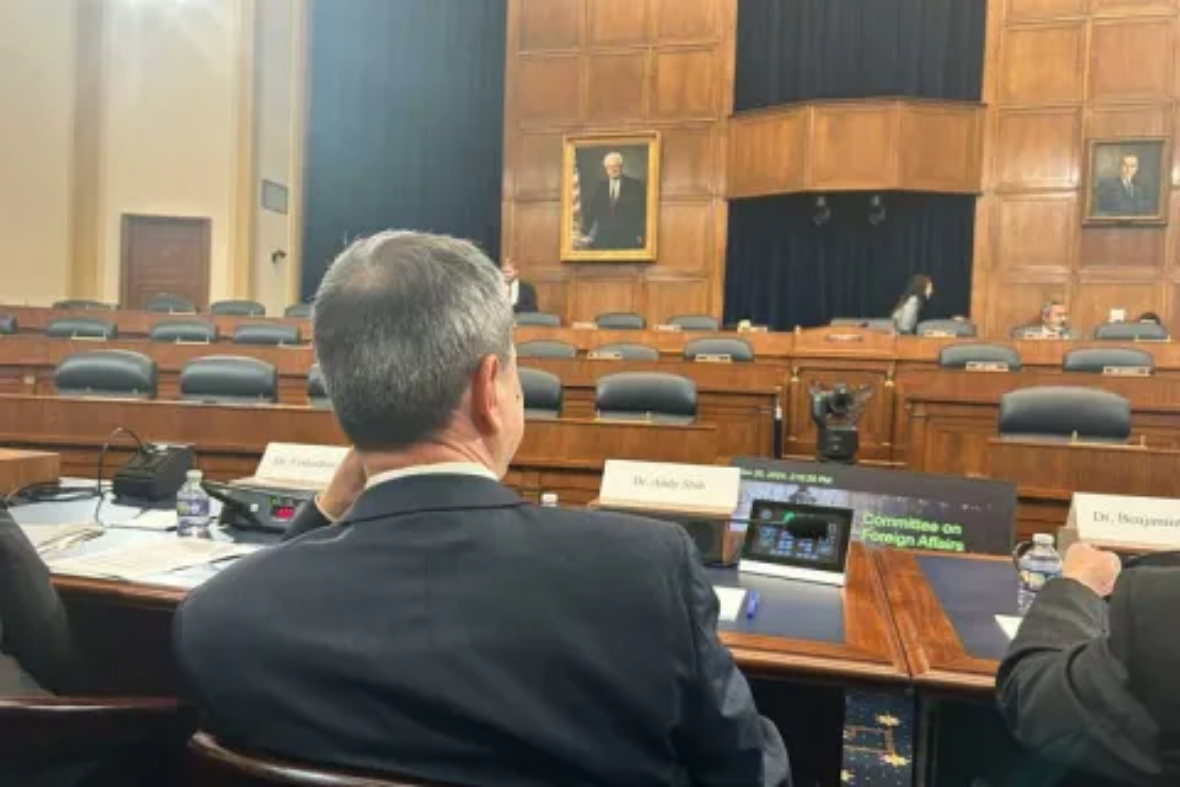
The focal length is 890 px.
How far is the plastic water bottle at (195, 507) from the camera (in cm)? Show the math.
Edge pixels: (193, 469), (192, 537)
True size: about 14.0 cm
Size in the image = sqrt((193 - 192)^2 + (537 - 469)^2) = 68 px
Distance from the camera = focal length * true size / size in the image = 890 * 14.0 / 68 = 183.2 cm
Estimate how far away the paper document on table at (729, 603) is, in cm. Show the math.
Edge pixels: (729, 586), (730, 622)
True size: about 5.7 cm
Size in the image = sqrt((730 - 729)^2 + (622 - 586)^2) = 36 px
Distance from the camera = focal length * true size / size in the image = 890 * 5.7 / 36 = 140.9 cm
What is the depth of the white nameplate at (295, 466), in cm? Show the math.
Edge pixels: (253, 478), (348, 449)
True size: about 23.0 cm
Size in the image = sqrt((348 - 253)^2 + (478 - 449)^2) = 99 px
Distance from the camera = focal length * true size / size in the image = 890 * 23.0 / 99 = 206.8 cm
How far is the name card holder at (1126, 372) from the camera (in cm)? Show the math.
Edge pixels: (1101, 371), (1151, 372)
True size: about 28.3 cm
Size in the image = sqrt((1151 - 1101)^2 + (372 - 371)^2) = 50 px
Distance from the camera = focal length * true size / size in the image = 890 * 28.3 / 50 = 503.7 cm
